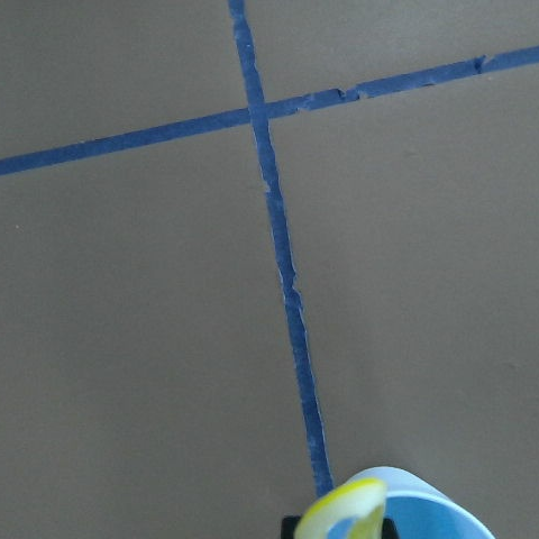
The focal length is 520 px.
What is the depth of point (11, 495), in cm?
28.4
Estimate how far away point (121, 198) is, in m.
0.301
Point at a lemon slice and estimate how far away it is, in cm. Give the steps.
Position in the image: (358, 500)
Endpoints: (310, 508), (384, 508)
Size in the image = 384 - 310 = 74 px
Actual size ≈ 2.0 cm
Depth = focal length × actual size / size in the image = 520 × 2.0 / 74 = 14.1 cm
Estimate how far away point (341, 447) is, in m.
0.273
